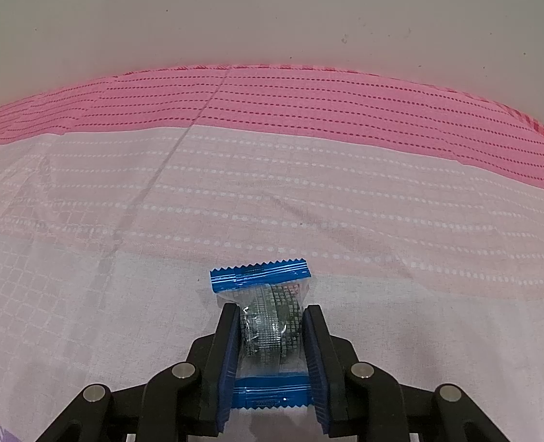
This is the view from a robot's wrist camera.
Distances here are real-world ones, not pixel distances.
Length of the straight line joining the spot at pixel (164, 328) and the spot at pixel (436, 34)?
Answer:
0.400 meters
Which is further off, the spot at pixel (217, 365) or the spot at pixel (374, 106)?
Answer:
The spot at pixel (374, 106)
Please report the distance between the lens and the spot at pixel (436, 34).
Answer:
0.268 meters
Which one is closer to the lens, the spot at pixel (64, 335) or the spot at pixel (516, 280), in this image?
Answer:
The spot at pixel (64, 335)
